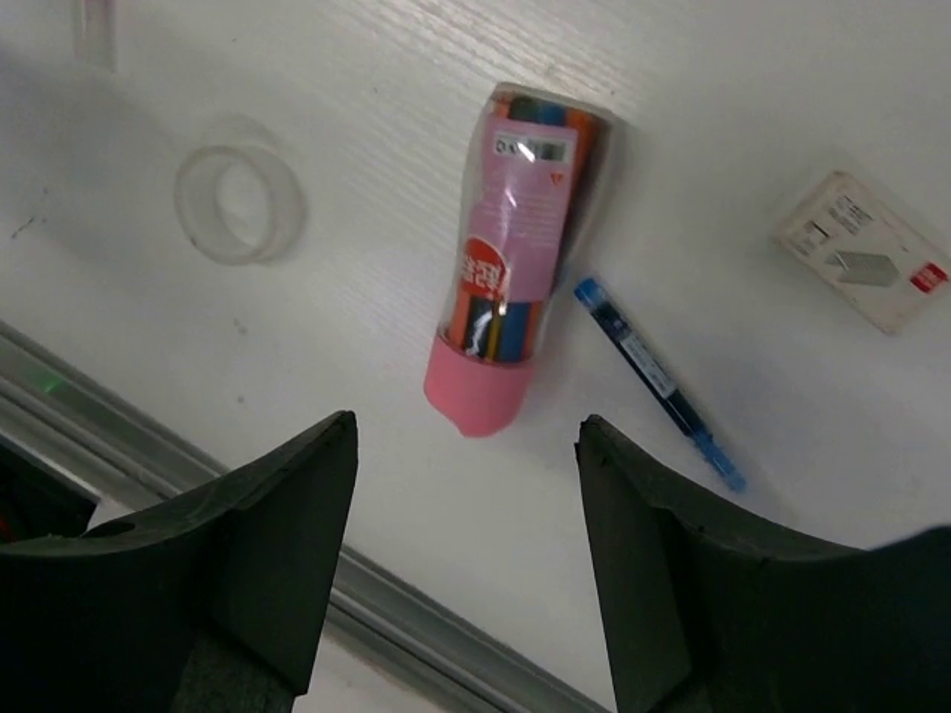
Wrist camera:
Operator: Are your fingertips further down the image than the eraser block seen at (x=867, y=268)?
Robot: Yes.
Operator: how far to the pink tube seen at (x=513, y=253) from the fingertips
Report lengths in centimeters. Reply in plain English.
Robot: It measures 7.4 cm.
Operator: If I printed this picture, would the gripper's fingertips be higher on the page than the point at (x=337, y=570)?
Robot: Yes.
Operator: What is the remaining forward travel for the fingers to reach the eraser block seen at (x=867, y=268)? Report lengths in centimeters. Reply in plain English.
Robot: Estimated 7.9 cm.
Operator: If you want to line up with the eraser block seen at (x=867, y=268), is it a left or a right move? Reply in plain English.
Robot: It's right for the eraser block seen at (x=867, y=268).
